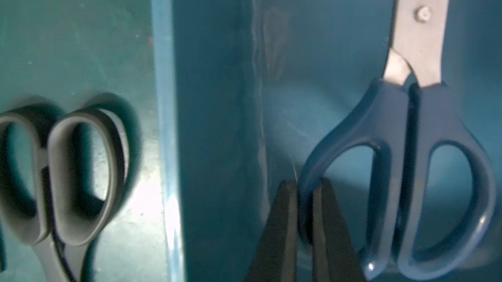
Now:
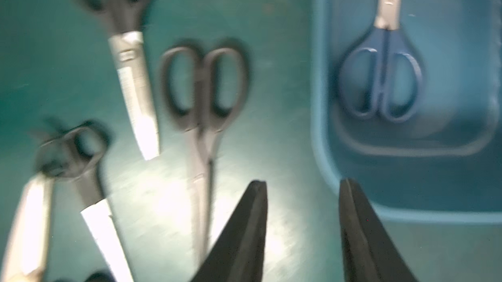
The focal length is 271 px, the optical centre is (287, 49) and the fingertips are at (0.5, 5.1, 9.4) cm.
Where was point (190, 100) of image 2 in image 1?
[38, 195]
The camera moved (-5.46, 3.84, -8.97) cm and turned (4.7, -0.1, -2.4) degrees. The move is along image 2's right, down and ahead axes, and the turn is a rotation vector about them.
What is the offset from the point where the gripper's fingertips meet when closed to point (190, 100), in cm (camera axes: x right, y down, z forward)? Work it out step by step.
In image 1: (38, 195)
Lens distortion: small
Without the rotation = (38, 195) rotated by (-4.7, 0.1, 2.4) degrees = (20, 213)
Shift in x = 20 - 190 = -170 px
Pixels from centre = 20 - 287 = -267 px
Depth = (focal length * move right - pixels from centre * move ahead) / shift = (271 * (-5.46) - (-267) * (-8.97)) / (-170) = (-1479.66 - 2394.99) / (-170) = -3874.65 / (-170) = 22.8 cm
Right of the camera ≈ -8.2 cm
Down from the camera ≈ 4.0 cm
Offset = (right, down, depth) - fingertips = (-8.2, 4.0, 22.8) - (0.5, 5.1, 9.4) = (-8.7, -1.1, 13.4) cm
If I closed now, would that point be between the fingertips? no
